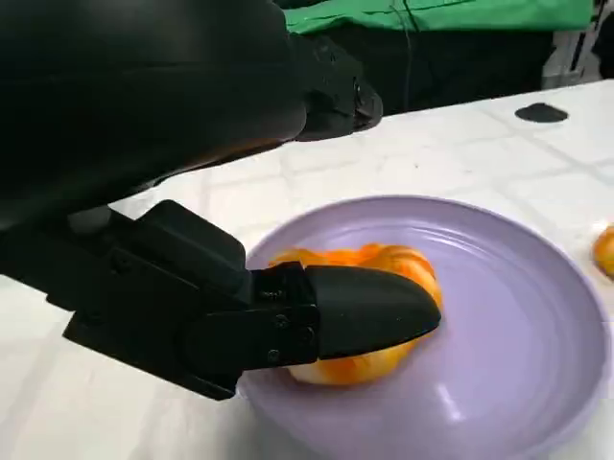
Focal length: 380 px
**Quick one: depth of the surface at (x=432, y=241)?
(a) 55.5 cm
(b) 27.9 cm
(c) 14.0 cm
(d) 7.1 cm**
(b) 27.9 cm

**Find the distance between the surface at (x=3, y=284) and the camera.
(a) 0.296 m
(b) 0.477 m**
(a) 0.296 m

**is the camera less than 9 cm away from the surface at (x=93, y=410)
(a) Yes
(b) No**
(b) No

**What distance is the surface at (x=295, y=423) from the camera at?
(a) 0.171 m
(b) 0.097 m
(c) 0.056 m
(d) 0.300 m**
(a) 0.171 m

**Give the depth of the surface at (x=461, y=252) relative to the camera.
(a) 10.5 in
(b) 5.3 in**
(a) 10.5 in

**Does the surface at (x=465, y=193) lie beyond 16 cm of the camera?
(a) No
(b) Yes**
(b) Yes

